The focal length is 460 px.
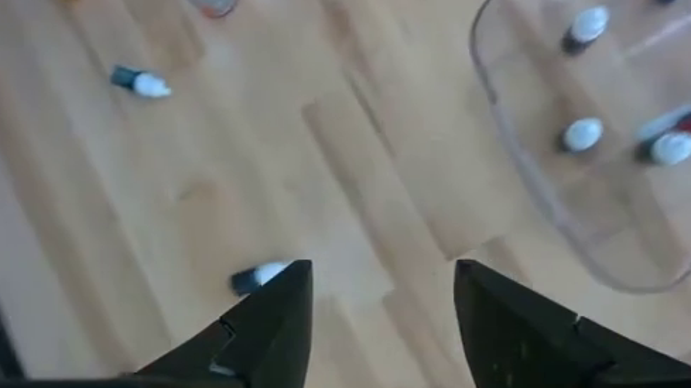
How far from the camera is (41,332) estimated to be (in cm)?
39.0

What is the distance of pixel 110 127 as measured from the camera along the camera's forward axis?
38.7 centimetres

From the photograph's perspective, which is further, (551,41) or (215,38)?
(215,38)

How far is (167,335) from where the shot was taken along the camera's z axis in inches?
14.59

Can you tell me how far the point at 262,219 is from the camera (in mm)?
361

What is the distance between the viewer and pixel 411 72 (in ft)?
1.135

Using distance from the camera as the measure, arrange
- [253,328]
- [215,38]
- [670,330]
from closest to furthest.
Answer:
[253,328] < [670,330] < [215,38]

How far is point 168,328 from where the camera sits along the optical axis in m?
0.371

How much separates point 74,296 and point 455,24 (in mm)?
380

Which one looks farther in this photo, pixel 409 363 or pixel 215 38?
pixel 215 38

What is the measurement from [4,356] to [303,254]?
0.283m

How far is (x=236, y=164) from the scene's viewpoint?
1.203ft

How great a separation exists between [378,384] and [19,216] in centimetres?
33.8

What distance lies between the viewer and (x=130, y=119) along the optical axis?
1.262ft

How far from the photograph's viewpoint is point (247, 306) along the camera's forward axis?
0.080 meters

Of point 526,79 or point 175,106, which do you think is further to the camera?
point 175,106

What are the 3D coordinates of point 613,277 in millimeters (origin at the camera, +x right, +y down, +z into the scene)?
(187, 58, 315)

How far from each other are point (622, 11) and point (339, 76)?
0.206 m

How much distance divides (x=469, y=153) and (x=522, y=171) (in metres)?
0.039

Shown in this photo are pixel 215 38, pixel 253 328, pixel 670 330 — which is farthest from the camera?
pixel 215 38

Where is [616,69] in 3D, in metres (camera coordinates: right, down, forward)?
(0.191, -0.087, 0.321)

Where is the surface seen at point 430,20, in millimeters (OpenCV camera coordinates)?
(64, -130, 345)

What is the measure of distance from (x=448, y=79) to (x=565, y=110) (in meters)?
0.086
